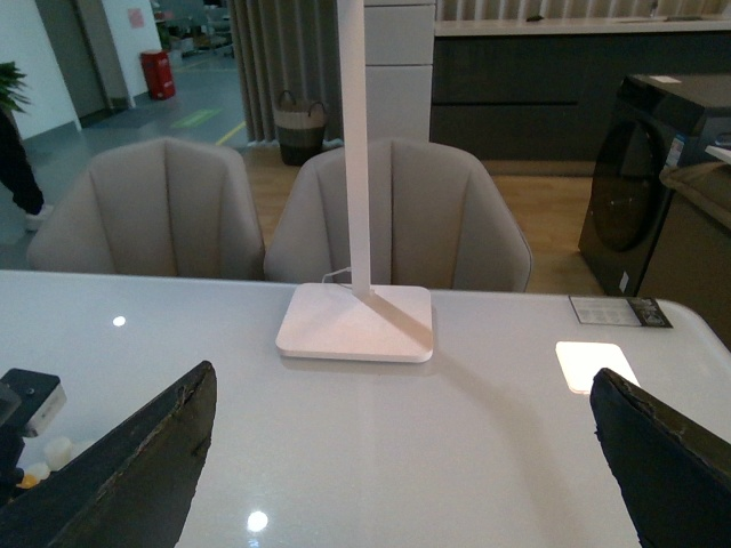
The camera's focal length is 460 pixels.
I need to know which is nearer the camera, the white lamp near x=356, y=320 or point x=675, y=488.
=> point x=675, y=488
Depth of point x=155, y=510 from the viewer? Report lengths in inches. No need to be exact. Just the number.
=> 3
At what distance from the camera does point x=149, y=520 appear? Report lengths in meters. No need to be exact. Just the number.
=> 0.07
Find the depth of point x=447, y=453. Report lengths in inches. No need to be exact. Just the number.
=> 20
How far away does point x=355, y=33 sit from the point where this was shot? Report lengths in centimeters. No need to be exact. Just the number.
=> 52
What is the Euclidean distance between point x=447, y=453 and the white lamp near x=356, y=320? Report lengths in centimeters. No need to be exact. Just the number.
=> 24
